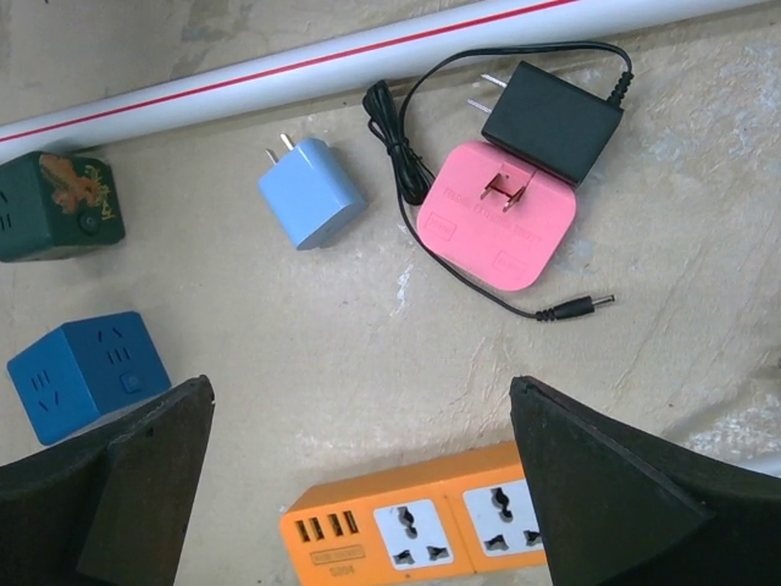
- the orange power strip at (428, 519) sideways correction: Right 32 millimetres.
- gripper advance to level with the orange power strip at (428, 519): 18 millimetres.
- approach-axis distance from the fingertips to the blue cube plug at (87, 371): 96 millimetres.
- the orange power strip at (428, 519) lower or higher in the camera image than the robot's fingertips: Lower.
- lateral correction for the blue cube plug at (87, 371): Left 160 millimetres.
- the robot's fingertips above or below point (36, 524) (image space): Above.
